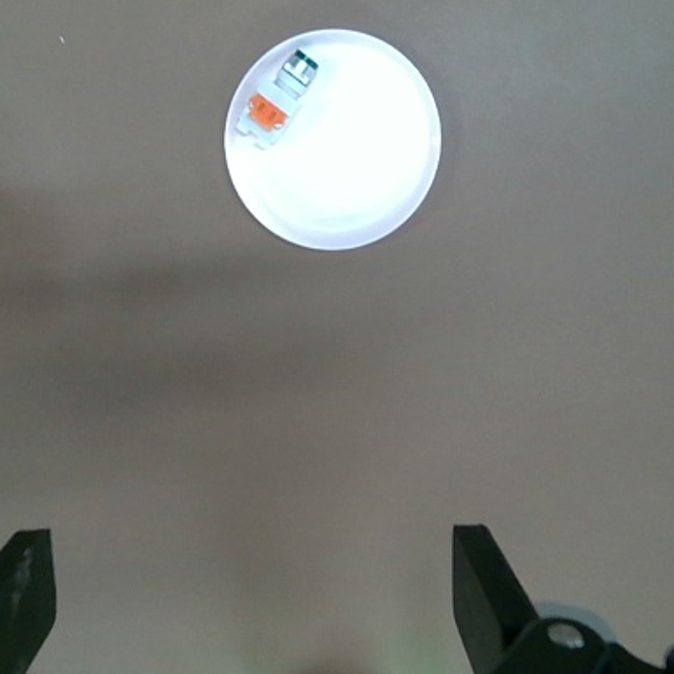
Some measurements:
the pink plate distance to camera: 24 inches
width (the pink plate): 7 inches
